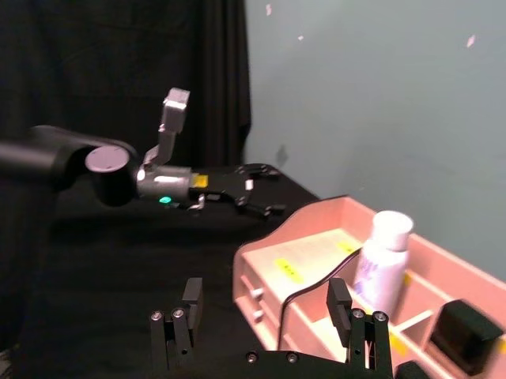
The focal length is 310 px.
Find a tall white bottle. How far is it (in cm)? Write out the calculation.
Position in the image: (383, 256)
Endpoints: (371, 307), (394, 211)
Size in the image = √((394 − 371)² + (307 − 211)²) = 99 px
Actual size ≈ 10.0 cm
Distance from the camera = focal length × actual size ÷ size in the image = 310 × 10.0 ÷ 99 = 31.3 cm
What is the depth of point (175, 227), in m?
0.629
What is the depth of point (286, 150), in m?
0.924
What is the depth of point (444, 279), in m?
0.345
